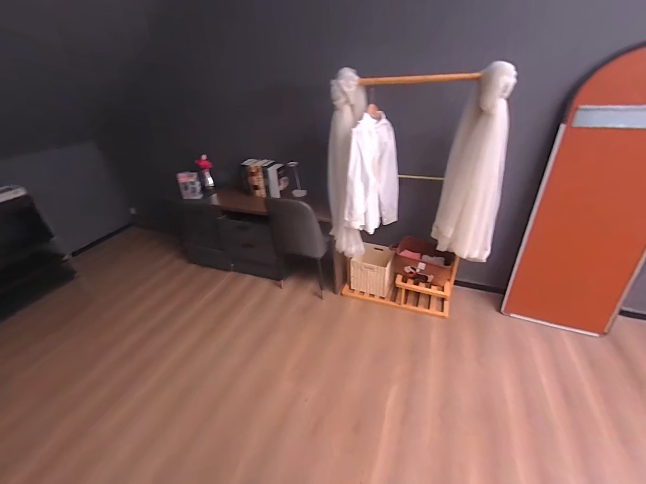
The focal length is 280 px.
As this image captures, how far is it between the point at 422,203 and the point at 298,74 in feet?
4.335

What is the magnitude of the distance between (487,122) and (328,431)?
1.782 m

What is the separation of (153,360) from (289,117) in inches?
79.45

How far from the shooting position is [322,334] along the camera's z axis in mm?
1937

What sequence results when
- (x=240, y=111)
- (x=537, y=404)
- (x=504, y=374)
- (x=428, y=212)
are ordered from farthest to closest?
1. (x=240, y=111)
2. (x=428, y=212)
3. (x=504, y=374)
4. (x=537, y=404)

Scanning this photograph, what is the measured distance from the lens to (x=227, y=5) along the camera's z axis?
6.547 feet

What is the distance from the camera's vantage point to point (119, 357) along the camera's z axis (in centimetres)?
186.7

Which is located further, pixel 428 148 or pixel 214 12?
pixel 214 12

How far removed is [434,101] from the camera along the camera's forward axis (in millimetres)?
1610

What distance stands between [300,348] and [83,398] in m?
1.314

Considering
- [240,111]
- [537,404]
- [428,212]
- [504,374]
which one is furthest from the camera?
[240,111]

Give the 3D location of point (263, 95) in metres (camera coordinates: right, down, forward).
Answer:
(-0.465, -1.147, 2.221)

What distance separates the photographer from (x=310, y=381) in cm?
169.6

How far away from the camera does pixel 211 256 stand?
2509 millimetres

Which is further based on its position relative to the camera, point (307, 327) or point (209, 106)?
point (209, 106)

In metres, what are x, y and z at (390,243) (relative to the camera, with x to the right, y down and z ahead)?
(0.531, 0.013, 2.252)

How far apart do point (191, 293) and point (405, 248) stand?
1844mm

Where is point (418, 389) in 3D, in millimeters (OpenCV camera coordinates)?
(522, 806, 1556)

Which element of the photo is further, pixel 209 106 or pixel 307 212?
pixel 209 106

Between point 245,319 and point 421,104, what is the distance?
1892 mm

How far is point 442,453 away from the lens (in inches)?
52.60

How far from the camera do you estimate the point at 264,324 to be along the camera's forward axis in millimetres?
2088

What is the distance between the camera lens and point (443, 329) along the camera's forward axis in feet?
6.643
